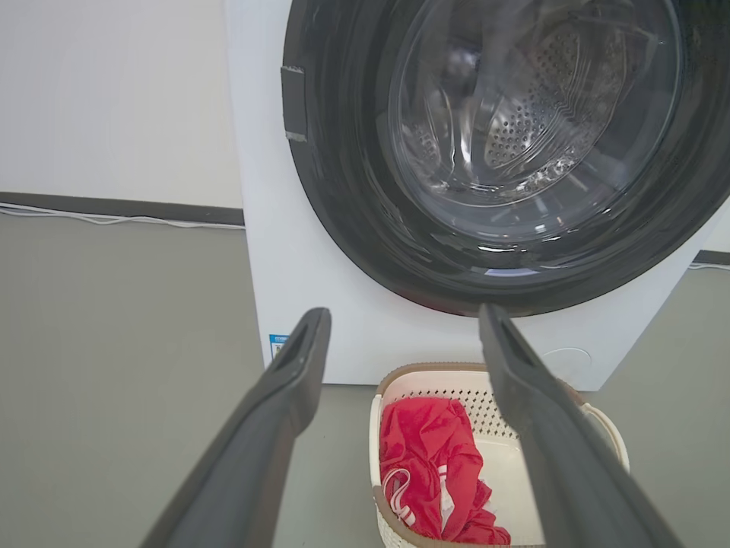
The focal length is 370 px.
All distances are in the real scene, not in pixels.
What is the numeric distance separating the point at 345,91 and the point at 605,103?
29.2 centimetres

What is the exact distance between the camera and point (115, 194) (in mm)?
1104

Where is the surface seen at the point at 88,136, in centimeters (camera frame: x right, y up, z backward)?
(-70.0, 35.0, -99.6)

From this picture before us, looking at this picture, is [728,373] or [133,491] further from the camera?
[728,373]

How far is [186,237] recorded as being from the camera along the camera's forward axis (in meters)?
1.01

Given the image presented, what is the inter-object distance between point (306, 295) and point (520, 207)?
307 millimetres

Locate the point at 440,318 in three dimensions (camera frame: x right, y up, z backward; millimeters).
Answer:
(111, -66, -539)

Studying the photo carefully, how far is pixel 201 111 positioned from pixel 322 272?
69.0cm

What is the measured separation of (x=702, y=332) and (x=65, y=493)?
49.72 inches

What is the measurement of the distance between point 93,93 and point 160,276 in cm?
48.0

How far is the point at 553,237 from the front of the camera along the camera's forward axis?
1.451 ft

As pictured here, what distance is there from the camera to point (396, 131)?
39.8cm

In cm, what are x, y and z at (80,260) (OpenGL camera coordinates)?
(-65.4, 3.1, -91.8)

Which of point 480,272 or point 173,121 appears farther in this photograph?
point 173,121

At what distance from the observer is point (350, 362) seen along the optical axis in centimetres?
60.7

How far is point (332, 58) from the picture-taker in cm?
32.5

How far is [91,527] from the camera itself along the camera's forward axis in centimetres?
49.5

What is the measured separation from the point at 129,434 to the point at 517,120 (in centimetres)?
69.8

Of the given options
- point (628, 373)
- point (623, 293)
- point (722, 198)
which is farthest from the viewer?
point (628, 373)

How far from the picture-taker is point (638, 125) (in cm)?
37.3

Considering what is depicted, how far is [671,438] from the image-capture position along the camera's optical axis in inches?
23.69

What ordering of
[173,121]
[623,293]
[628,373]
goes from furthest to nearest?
[173,121]
[628,373]
[623,293]

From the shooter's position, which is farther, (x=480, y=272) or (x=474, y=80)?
(x=480, y=272)
